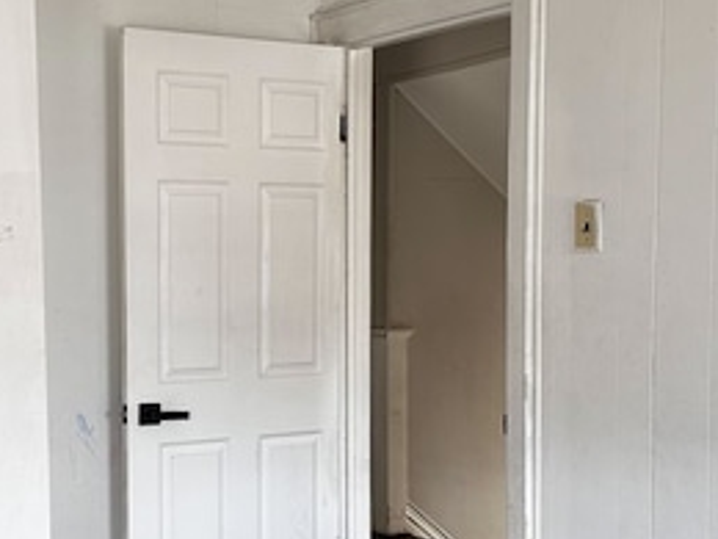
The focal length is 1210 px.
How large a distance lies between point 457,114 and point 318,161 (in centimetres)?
178

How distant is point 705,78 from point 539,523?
4.06ft

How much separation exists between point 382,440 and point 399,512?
37 cm

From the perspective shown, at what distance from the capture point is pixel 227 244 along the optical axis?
12.5 feet

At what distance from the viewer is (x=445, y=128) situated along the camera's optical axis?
594 cm

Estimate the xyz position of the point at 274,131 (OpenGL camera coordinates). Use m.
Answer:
(-0.28, 0.44, -3.94)

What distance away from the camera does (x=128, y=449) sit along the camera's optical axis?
361cm

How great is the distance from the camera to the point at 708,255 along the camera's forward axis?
9.75 ft

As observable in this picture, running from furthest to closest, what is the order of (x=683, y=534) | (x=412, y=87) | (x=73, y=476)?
(x=412, y=87), (x=73, y=476), (x=683, y=534)

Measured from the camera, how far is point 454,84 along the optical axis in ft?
17.7

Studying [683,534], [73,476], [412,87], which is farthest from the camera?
[412,87]

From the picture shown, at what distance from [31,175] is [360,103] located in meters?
1.59

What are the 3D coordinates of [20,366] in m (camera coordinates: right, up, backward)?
(-0.80, -0.23, -2.79)

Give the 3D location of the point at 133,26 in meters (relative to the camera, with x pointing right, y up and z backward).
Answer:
(-0.70, 0.75, -3.77)

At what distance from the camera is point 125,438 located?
3632mm

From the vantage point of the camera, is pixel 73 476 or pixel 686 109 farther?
pixel 73 476

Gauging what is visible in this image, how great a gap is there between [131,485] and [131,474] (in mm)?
34

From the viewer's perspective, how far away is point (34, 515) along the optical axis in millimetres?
2803

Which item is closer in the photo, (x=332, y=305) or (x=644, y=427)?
(x=644, y=427)

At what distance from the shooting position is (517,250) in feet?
11.3

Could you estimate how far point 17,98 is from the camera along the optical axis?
2.79 m

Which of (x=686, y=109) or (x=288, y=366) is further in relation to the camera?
(x=288, y=366)

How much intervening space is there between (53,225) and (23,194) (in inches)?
32.8
